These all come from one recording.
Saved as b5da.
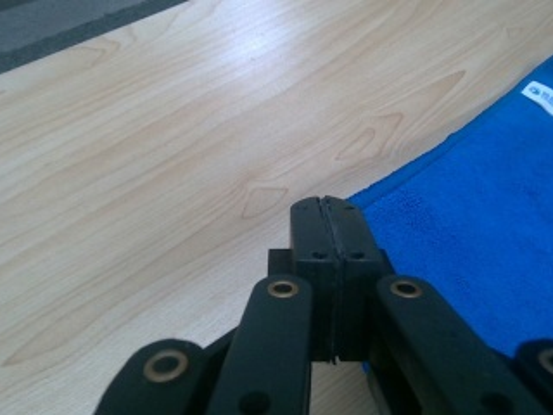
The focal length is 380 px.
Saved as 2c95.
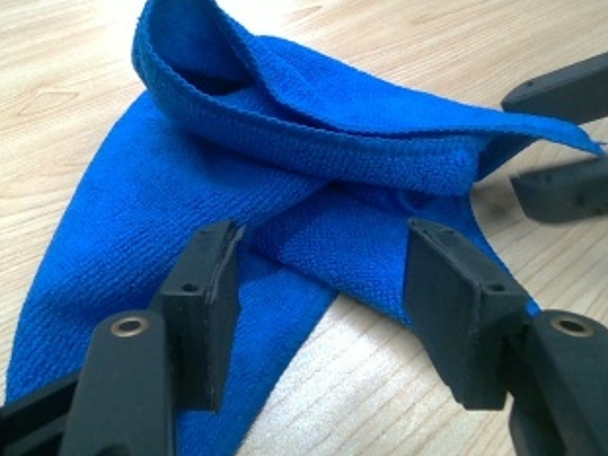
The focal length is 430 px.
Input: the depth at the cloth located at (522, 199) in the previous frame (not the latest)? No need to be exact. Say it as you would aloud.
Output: two hundred fifteen millimetres
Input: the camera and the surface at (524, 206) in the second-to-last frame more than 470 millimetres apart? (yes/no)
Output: no
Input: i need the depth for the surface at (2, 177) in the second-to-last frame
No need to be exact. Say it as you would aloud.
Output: two hundred thirteen millimetres
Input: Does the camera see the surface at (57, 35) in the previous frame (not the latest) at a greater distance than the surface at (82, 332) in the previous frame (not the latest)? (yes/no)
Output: yes
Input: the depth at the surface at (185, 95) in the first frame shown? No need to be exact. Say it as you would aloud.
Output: two hundred forty-nine millimetres
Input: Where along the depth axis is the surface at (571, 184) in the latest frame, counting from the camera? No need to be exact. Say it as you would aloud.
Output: one hundred fifty-three millimetres
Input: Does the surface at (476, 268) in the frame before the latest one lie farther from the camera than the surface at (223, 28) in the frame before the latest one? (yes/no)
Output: no
